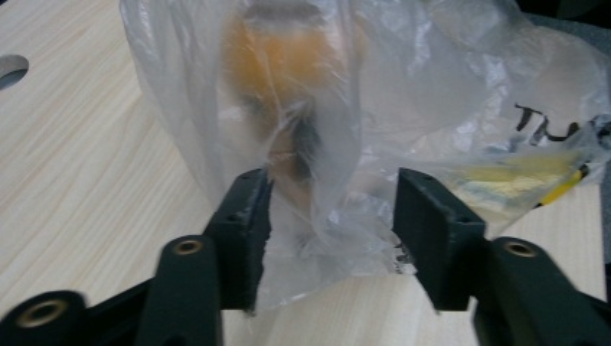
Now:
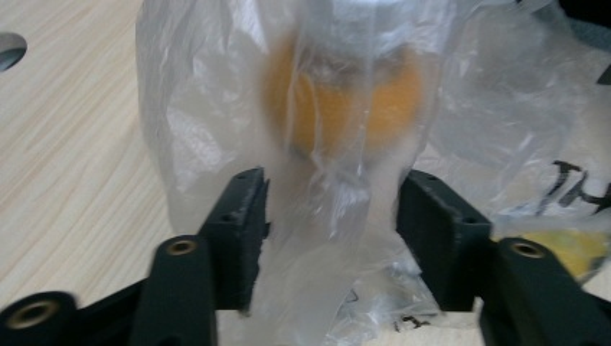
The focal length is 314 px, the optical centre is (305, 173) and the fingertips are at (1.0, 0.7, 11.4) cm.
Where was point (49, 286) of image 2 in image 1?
[47, 274]
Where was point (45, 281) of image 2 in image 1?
[43, 270]
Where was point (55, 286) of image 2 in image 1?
[52, 274]
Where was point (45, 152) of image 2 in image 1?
[44, 155]
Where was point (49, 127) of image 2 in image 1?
[48, 133]
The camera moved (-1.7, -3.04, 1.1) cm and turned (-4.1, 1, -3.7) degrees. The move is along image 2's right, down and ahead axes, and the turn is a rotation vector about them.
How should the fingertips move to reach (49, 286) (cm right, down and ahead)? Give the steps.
Same point in image 1: (47, 274)
Lens distortion: small
With the camera's turn undone = (47, 274) rotated by (4.1, -1, 3.7) degrees = (37, 234)
Parallax in y = 234 - 286 = -52 px
Pixels from centre = 234 - 173 = 61 px
Depth = (focal length × move down - pixels from centre × move ahead) / parallax = (314 × (-3.04) - 61 × 1.1) / (-52) = (-954.56 - 67.1) / (-52) = -1021.66 / (-52) = 19.6 cm
Right of the camera ≈ -16.2 cm
Down from the camera ≈ 7.1 cm
From the fingertips = (right, down, depth) - fingertips = (-16.2, 7.1, 19.6) - (1.0, 0.7, 11.4) = (-17.2, 6.4, 8.2) cm
If I closed now, would that point be between the fingertips? no
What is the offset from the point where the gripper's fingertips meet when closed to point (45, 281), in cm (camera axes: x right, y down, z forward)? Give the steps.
Same point in image 1: (43, 270)
Lens distortion: small
With the camera's turn undone = (43, 270) rotated by (4.1, -1, 3.7) degrees = (33, 230)
Parallax in y = 230 - 281 = -51 px
Pixels from centre = 230 - 173 = 57 px
Depth = (focal length × move down - pixels from centre × move ahead) / parallax = (314 × (-3.04) - 57 × 1.1) / (-51) = (-954.56 - 62.7) / (-51) = -1017.26 / (-51) = 19.9 cm
Right of the camera ≈ -16.7 cm
Down from the camera ≈ 7.0 cm
From the fingertips = (right, down, depth) - fingertips = (-16.7, 7.0, 19.9) - (1.0, 0.7, 11.4) = (-17.7, 6.3, 8.5) cm
If I closed now, would that point be between the fingertips? no
